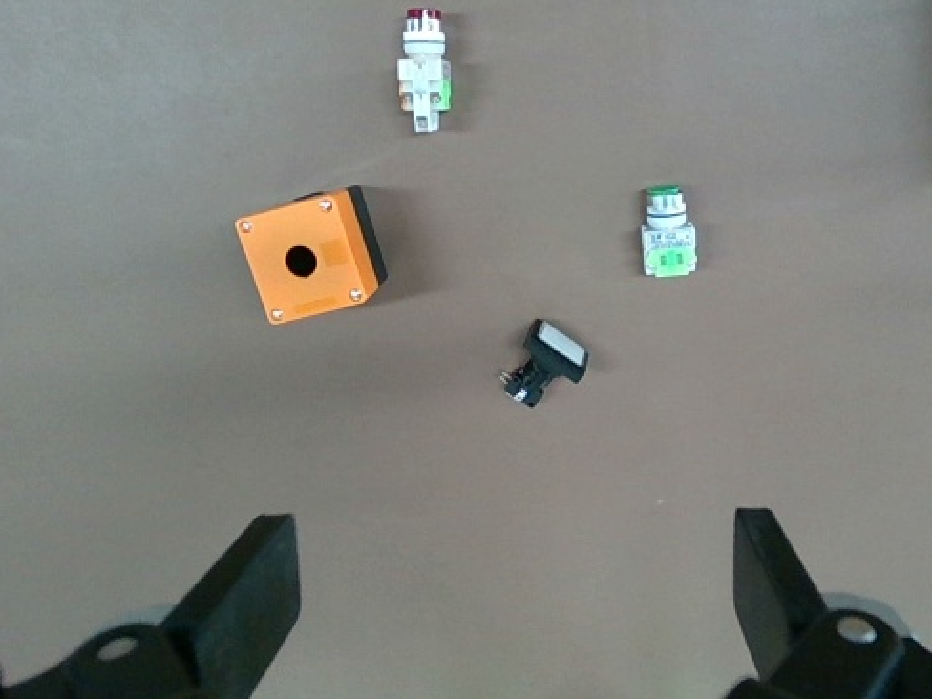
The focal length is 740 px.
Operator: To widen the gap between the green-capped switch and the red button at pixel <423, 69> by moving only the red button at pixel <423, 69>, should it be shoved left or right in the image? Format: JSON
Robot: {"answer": "left"}
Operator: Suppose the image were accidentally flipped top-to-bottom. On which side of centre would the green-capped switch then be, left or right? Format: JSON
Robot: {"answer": "right"}
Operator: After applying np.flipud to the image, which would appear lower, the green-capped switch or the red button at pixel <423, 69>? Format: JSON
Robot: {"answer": "the red button"}
